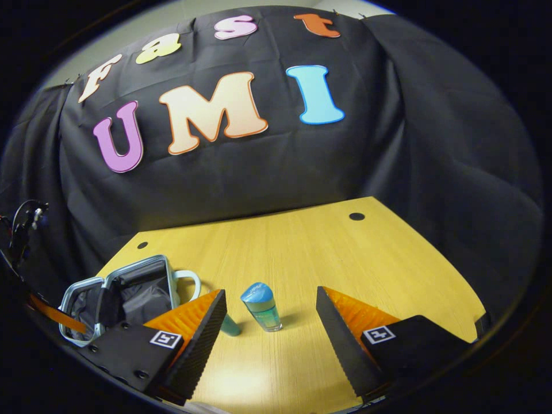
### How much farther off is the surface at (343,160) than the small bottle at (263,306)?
about 46.7 cm

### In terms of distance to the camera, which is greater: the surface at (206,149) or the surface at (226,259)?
the surface at (206,149)

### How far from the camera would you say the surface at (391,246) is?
about 42.1 cm

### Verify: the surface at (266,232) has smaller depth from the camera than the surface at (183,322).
no

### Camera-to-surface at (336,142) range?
about 62.2 cm

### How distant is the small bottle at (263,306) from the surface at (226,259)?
about 33.5 cm

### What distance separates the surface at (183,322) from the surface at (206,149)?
about 62.8 cm

